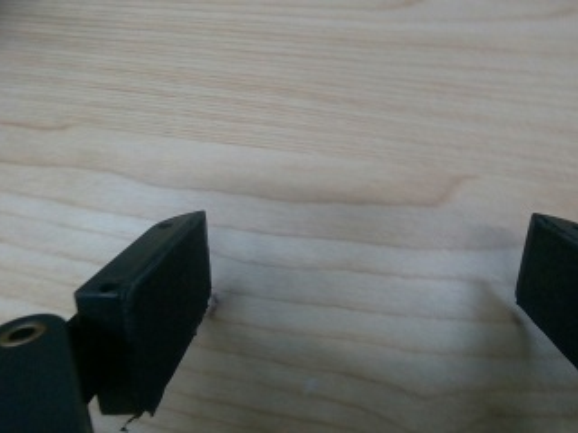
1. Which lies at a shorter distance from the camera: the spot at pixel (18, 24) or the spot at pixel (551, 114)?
the spot at pixel (551, 114)
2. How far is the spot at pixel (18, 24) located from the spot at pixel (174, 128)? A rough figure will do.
93 mm
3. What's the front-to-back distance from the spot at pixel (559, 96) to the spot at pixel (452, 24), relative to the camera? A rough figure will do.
23 mm
